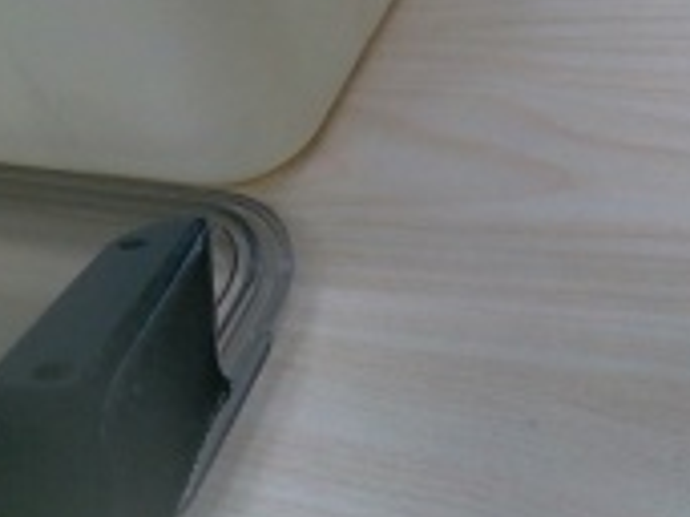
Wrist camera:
estimated depth of pixel (401, 317): 7.3 inches.
sensor-to-pixel (183, 147) distance: 8.4 inches.
pixel (631, 510) observed depth: 5.7 inches.
